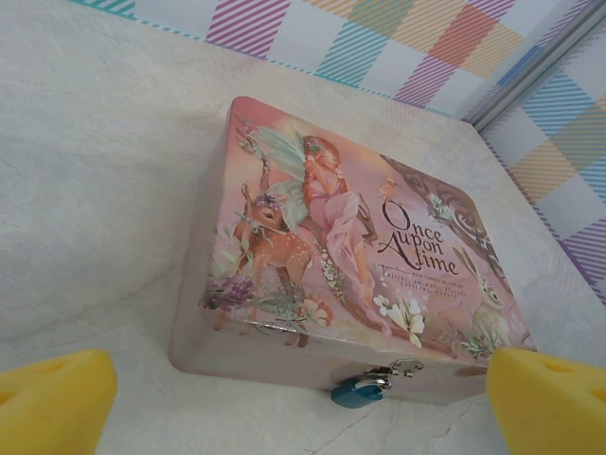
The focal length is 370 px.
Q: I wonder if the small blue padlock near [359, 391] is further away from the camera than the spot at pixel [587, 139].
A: No.
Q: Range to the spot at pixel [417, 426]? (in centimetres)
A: 28.3 centimetres or so.
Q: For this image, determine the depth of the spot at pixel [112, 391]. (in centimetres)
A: The camera is 9.3 centimetres from the spot at pixel [112, 391].
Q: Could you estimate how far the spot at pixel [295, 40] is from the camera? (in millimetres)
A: That's 512 millimetres.
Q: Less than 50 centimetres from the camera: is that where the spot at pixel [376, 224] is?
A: Yes.
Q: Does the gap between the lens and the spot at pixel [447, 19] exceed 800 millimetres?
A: No.
